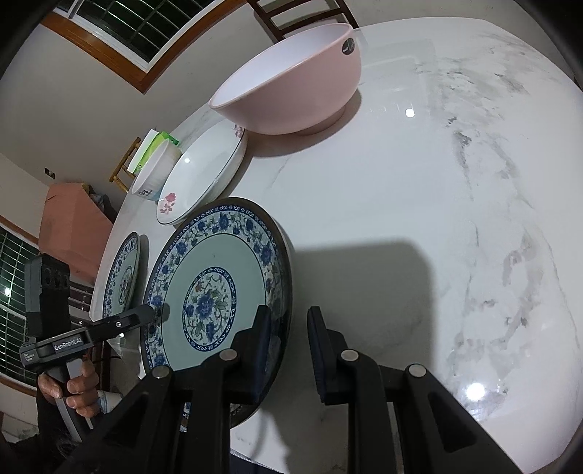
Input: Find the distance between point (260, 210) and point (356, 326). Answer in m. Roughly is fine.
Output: 0.10 metres
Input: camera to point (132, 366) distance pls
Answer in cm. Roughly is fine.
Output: Roughly 23 centimetres.
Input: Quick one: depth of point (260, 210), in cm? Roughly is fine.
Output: 15 centimetres or so.
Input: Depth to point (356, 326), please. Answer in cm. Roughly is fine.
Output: Approximately 11 centimetres.
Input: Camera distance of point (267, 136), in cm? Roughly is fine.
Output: Approximately 24 centimetres.
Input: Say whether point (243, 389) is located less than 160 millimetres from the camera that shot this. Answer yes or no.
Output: Yes.
